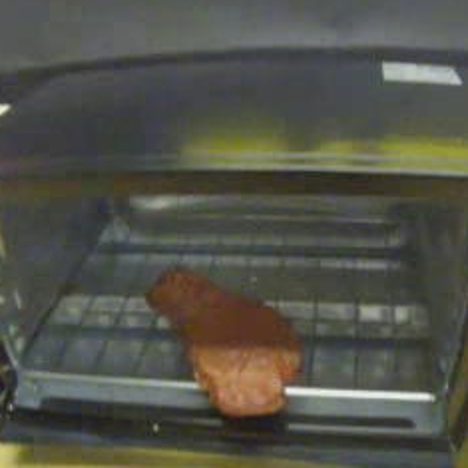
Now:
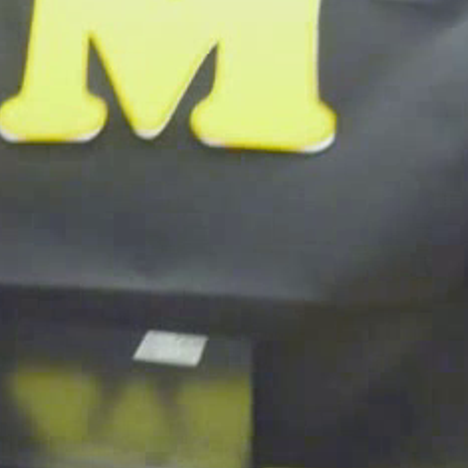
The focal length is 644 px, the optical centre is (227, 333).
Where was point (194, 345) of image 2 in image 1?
[444, 72]
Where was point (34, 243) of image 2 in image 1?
[208, 13]
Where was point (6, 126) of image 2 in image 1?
out of view
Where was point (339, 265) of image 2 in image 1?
out of view
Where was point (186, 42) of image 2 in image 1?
out of view
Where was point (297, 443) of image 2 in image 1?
out of view
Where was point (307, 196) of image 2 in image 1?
out of view
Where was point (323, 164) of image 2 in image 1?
out of view
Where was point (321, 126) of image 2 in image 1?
out of view
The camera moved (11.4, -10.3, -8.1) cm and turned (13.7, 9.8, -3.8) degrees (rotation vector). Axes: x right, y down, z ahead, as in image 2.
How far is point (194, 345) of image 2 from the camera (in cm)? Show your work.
In image 1: (444, 72)
Lens distortion: too large to triangulate
Depth ≈ 53.7 cm
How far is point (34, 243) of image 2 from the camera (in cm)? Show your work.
In image 1: (208, 13)
Lens distortion: too large to triangulate
Depth ≈ 67.4 cm
